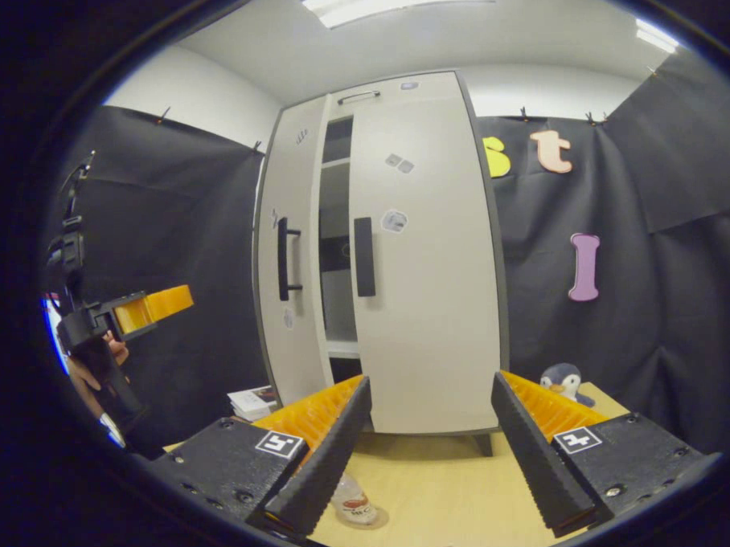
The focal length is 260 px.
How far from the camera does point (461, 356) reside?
42.1 centimetres

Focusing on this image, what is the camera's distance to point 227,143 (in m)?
0.91

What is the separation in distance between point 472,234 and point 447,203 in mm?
79

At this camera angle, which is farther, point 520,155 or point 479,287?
point 520,155

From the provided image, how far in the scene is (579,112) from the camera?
0.66m

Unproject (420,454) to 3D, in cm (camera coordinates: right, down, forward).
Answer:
(11.5, 57.3, 54.0)

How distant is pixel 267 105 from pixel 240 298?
1.79 meters

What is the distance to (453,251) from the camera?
426mm

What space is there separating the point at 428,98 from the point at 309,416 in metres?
0.64

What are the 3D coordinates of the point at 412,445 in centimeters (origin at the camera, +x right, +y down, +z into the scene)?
(10.5, 57.9, 59.6)

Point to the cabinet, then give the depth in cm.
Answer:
(390, 93), 47.1 cm

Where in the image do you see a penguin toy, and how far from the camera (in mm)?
[565,380], 449 mm

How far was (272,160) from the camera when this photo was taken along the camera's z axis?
559 millimetres

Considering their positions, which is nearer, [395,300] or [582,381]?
[395,300]

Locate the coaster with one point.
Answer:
[380, 518]

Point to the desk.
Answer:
(438, 495)

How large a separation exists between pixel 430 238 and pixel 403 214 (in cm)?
7.2

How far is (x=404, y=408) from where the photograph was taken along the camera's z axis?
455 mm

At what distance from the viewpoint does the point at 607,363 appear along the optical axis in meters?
0.65

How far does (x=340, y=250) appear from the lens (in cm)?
80.4
